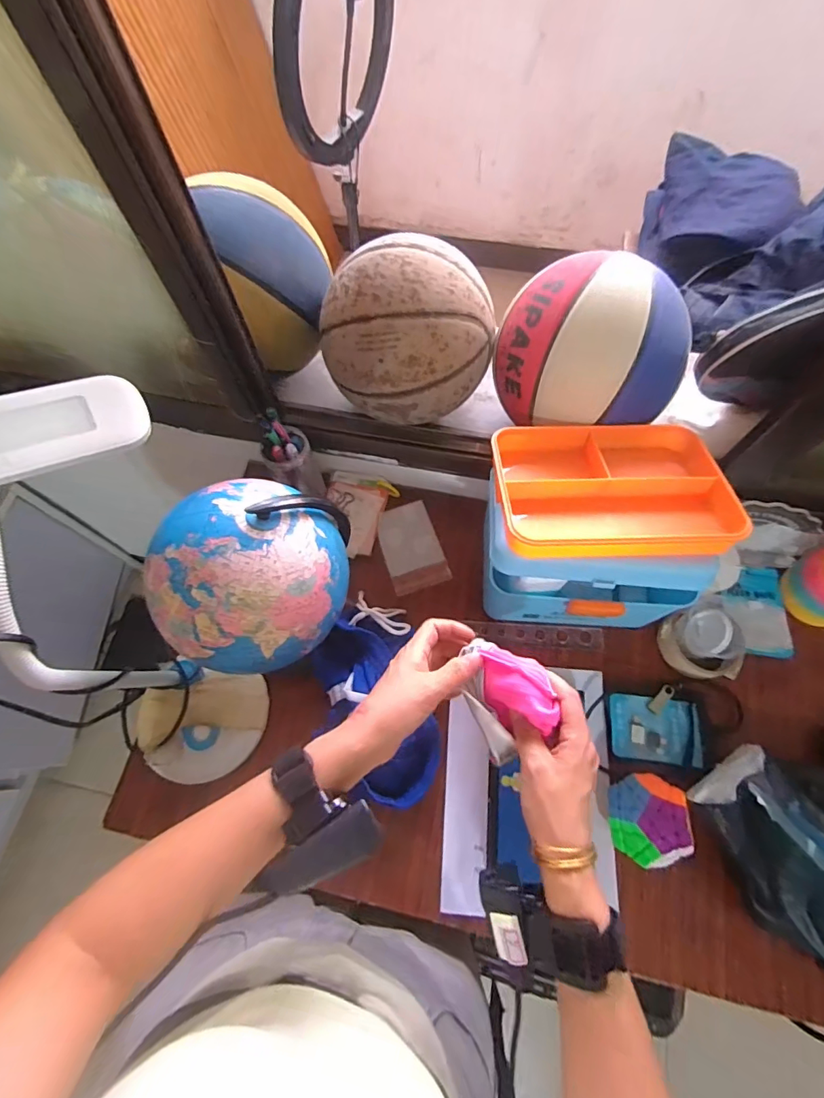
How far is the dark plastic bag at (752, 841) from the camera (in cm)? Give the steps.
Opposite edges: (715, 767), (823, 967)
Actual span ≈ 21.5 cm
Apparent span = √((823 − 715)² + (967 − 767)²) = 227 px
Focal length ≈ 480 px
Distance = focal length × actual span ÷ apparent span = 480 × 21.5 ÷ 227 = 45.5 cm
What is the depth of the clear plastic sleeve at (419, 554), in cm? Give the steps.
Opposite edges: (396, 507), (425, 589)
Actual span ≈ 12.0 cm
Apparent span = √((425 − 396)² + (589 − 507)²) = 87 px
Distance = focal length × actual span ÷ apparent span = 480 × 12.0 ÷ 87 = 66.2 cm
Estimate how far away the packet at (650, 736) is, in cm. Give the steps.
Opposite edges: (609, 731), (701, 732)
Actual span ≈ 10.5 cm
Apparent span = √((701 − 609)² + (732 − 731)²) = 92 px
Distance = focal length × actual span ÷ apparent span = 480 × 10.5 ÷ 92 = 54.8 cm
